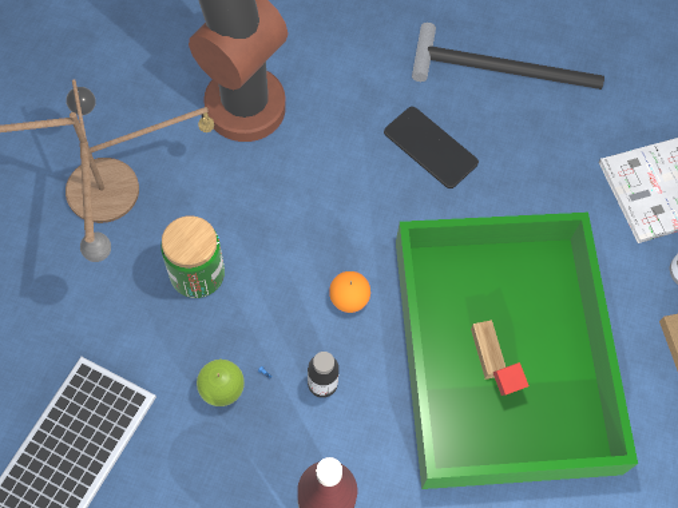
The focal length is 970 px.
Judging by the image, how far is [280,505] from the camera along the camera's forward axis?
4.561 feet

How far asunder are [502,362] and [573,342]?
0.128 meters

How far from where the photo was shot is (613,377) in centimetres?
140.8

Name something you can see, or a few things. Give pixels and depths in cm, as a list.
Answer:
- ball (95, 247): 135.4 cm
- hammer (492, 63): 170.1 cm
- cube (510, 378): 141.8 cm

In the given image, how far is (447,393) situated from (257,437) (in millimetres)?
293

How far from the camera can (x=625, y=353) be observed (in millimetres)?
1504

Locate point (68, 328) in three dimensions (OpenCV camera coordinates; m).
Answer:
(-0.415, 0.114, 1.495)

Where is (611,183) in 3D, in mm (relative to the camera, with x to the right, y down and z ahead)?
(459, -118, 1626)

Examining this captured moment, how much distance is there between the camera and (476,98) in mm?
1697

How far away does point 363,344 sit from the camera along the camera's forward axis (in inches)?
58.98

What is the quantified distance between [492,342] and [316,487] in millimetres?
431

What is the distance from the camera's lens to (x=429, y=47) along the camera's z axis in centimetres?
170.9

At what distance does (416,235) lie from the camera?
1.527 m

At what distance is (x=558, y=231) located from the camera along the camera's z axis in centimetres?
155.2

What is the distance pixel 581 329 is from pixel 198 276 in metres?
0.600
